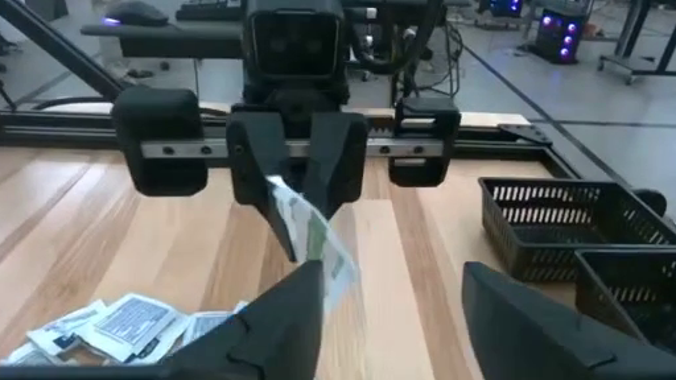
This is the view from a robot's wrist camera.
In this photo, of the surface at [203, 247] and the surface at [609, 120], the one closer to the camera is the surface at [203, 247].
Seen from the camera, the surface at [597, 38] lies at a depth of 4.8 metres.
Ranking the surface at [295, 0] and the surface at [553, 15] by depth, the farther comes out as the surface at [553, 15].
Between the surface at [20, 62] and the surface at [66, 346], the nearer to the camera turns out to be the surface at [66, 346].
